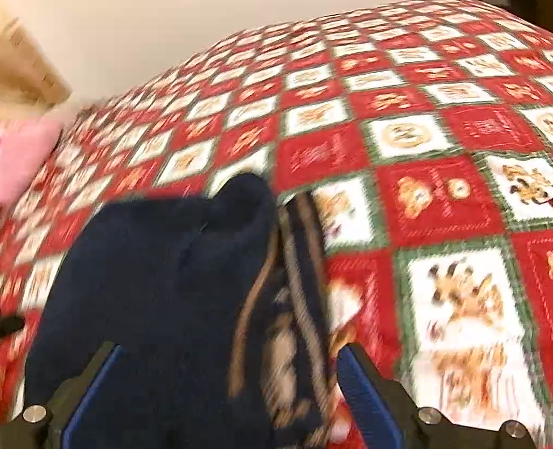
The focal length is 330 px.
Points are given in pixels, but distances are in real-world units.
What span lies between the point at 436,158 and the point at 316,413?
24.0 centimetres

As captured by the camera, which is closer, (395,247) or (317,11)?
(395,247)

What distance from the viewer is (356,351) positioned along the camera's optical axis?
0.106m

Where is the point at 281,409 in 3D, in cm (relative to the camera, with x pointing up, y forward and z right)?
(-9.6, 15.4, 0.5)

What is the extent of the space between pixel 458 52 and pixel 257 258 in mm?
514

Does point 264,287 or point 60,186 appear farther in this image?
point 60,186

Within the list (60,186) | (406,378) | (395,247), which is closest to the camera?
(406,378)

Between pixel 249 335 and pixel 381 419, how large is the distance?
4.70 inches

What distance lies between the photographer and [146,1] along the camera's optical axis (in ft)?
4.586

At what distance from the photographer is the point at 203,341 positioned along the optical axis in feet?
0.626

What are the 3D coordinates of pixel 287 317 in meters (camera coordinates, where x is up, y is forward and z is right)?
(-0.055, 0.193, 0.007)

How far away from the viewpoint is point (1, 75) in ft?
3.562

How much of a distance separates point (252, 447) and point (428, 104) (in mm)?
385

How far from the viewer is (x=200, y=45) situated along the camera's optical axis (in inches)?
63.98

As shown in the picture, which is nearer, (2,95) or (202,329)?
(202,329)

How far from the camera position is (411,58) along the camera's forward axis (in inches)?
18.84

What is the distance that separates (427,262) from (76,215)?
19.24 inches

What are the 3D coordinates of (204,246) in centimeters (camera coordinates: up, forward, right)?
(-1.7, 25.8, -5.7)

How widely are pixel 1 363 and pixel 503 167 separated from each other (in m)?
0.595

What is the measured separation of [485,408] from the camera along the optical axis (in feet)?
0.437

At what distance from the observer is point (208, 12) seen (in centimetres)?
152.2

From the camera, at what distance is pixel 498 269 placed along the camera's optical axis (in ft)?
0.631

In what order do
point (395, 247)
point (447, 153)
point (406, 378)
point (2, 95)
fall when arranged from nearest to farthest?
point (406, 378) → point (395, 247) → point (447, 153) → point (2, 95)
